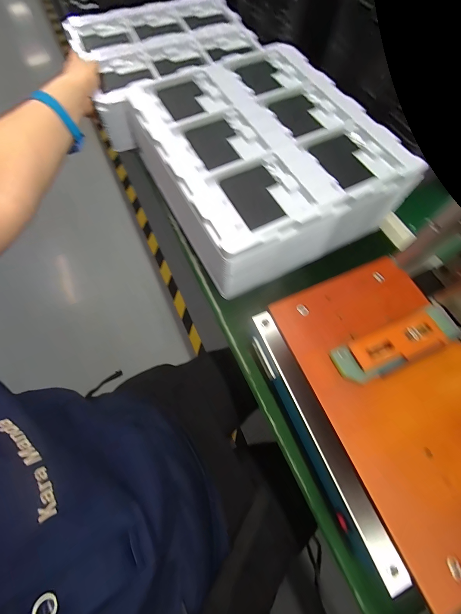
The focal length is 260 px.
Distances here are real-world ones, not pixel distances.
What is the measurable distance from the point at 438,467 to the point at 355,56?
52.0cm

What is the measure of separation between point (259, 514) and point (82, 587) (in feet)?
0.990

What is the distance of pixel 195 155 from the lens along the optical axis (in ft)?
1.080

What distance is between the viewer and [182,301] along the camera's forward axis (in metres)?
1.154

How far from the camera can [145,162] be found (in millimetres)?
508

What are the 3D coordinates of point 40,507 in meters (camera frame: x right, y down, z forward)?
(-0.108, 0.114, 0.147)

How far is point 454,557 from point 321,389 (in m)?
0.130

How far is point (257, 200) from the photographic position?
0.311 m

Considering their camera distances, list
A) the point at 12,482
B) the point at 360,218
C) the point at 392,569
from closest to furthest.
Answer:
1. the point at 12,482
2. the point at 392,569
3. the point at 360,218

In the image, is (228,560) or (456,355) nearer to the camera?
(456,355)

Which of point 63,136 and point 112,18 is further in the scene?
point 112,18

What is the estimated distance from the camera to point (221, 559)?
0.339m

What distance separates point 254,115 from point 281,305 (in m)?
0.287

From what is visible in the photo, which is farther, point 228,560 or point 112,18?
point 112,18

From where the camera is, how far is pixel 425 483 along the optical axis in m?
0.190

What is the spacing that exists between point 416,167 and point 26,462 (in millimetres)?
469

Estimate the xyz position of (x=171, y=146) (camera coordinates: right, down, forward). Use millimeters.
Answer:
(-74, -201, 325)

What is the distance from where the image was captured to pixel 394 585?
20.5 centimetres

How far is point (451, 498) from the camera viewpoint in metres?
0.183

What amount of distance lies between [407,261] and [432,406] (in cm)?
13.1

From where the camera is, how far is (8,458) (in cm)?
15.2

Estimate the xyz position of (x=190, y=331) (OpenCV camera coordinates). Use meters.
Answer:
(-0.171, 0.104, 1.100)

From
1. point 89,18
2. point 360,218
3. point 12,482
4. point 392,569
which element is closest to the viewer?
point 12,482
